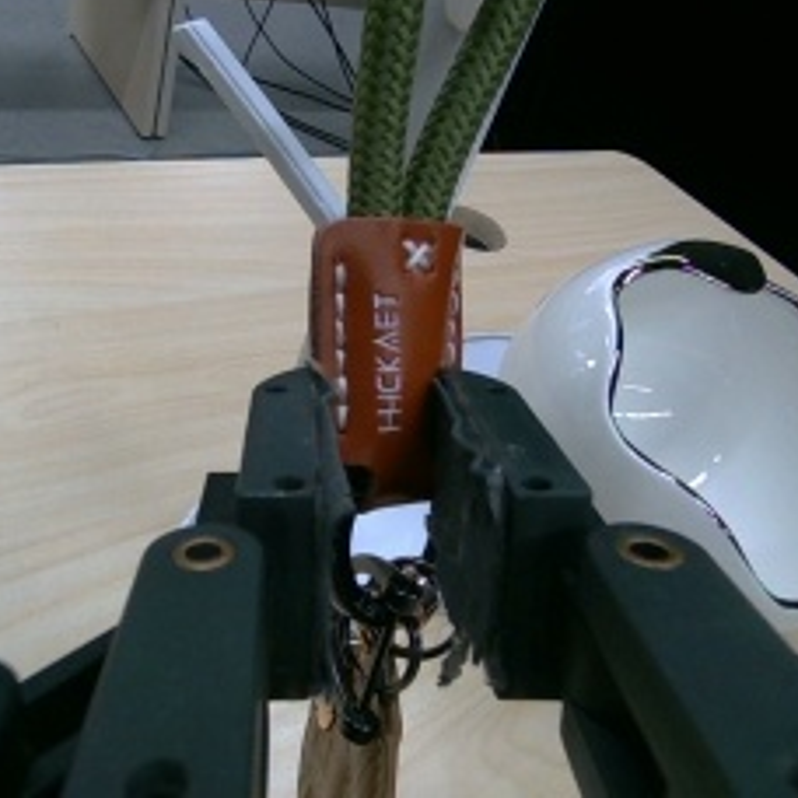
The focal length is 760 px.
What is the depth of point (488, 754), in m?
0.230
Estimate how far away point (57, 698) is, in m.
0.066
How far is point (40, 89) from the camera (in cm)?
175.6
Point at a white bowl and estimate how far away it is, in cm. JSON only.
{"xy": [719, 428], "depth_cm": 30.7}
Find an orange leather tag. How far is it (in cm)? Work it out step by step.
Pixel: (386, 264)
Endpoints: (385, 218), (385, 502)
Apparent size = 502 − 218 = 284 px
Physical size ≈ 4.1 cm
Depth = focal length × physical size ÷ apparent size = 760 × 4.1 ÷ 284 = 11.0 cm
